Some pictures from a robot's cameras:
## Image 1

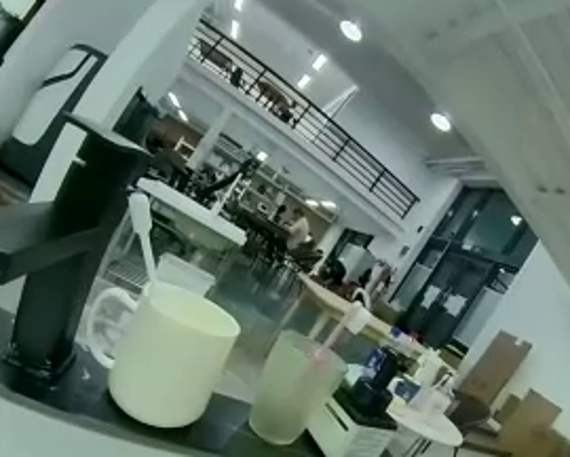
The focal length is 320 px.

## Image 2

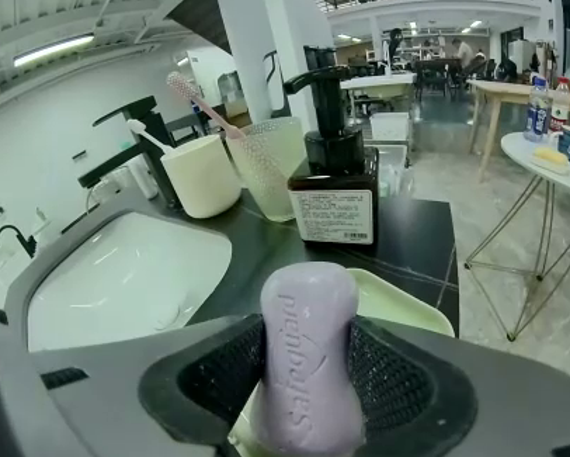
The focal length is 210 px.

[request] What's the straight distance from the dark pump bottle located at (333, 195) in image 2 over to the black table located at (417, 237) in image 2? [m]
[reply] 0.09 m
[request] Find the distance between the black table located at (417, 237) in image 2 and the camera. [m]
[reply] 0.16 m
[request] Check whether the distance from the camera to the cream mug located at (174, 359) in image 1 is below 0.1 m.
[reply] no
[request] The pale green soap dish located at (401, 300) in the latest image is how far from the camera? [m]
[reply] 0.12 m
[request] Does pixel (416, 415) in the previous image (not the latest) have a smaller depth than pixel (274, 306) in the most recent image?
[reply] no
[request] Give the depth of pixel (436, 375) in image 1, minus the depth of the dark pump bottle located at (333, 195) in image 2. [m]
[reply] 0.85 m
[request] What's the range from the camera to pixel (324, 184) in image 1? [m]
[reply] 7.97 m
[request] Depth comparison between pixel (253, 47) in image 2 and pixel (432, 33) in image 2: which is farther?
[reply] pixel (432, 33) in image 2
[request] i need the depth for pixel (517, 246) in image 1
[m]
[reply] 4.99 m
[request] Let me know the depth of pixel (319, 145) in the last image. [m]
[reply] 0.15 m
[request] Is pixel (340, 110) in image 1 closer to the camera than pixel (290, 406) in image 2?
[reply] no
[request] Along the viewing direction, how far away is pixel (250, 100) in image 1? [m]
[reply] 7.59 m
